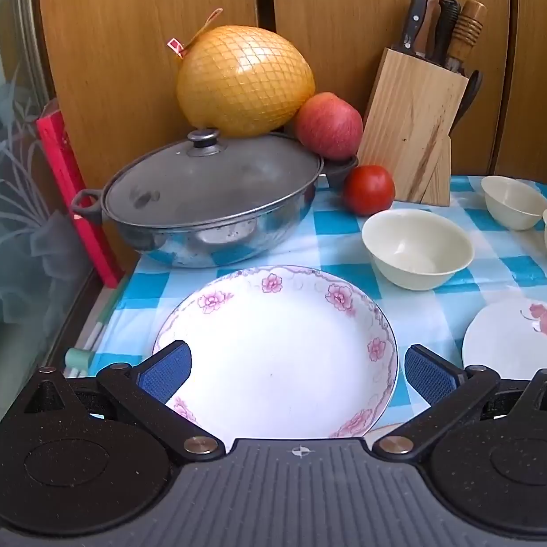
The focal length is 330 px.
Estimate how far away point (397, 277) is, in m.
0.30
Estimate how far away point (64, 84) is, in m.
0.39
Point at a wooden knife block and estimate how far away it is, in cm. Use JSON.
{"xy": [411, 129], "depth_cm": 38.8}
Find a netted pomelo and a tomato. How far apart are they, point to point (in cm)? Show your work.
Netted pomelo: at (244, 81), depth ≈ 30.0 cm
Tomato: at (367, 189), depth ≈ 39.4 cm
Difference in the image plane ≈ 17.0 cm
Depth difference = 39.4 - 30.0 = 9.4 cm
Straight-line distance = √(difference in the image plane² + depth difference²) = √(17.0² + 9.4²) = 19.4 cm
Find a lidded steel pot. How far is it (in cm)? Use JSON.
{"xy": [208, 201], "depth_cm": 29.2}
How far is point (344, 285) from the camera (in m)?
0.28
